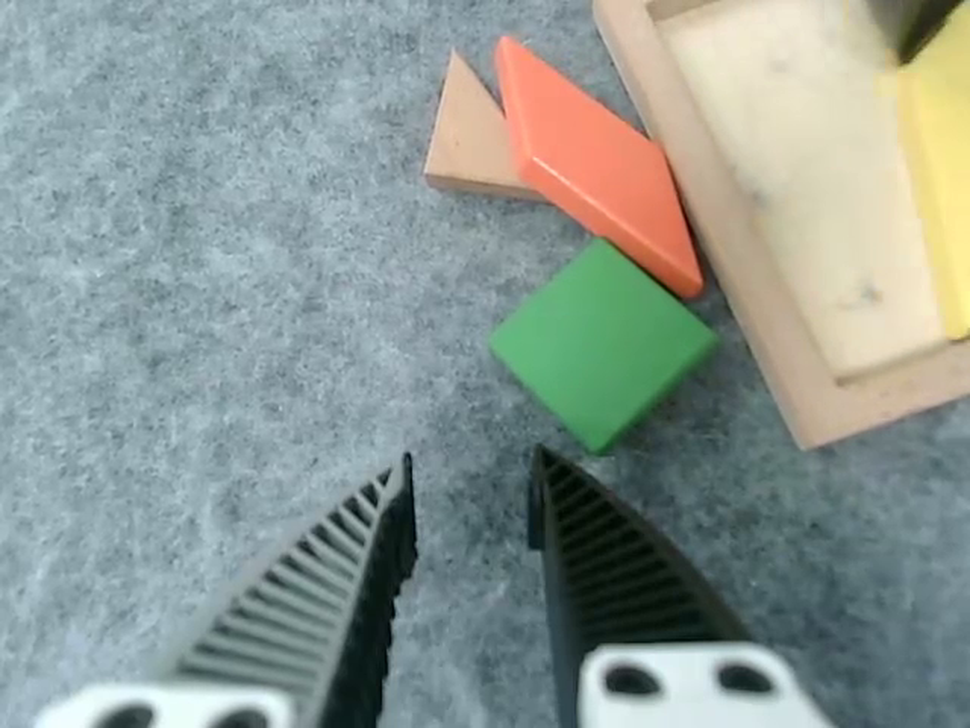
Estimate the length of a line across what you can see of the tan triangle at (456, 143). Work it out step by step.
Physical span ~ 2.0 cm
Edge pixels: (426, 157), (505, 121)
Span in the image = sqrt((505 - 426)**2 + (157 - 121)**2) = 87 px
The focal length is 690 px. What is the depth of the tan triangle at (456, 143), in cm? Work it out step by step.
Distance = focal length * physical span / span in the image = 690 * 2.0 / 87 = 15.9 cm
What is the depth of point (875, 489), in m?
0.137
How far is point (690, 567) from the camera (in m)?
0.094
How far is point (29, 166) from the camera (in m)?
0.181
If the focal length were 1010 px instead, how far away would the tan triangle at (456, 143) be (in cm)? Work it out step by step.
Distance = focal length * physical span / span in the image = 1010 * 2.0 / 87 = 23.2 cm
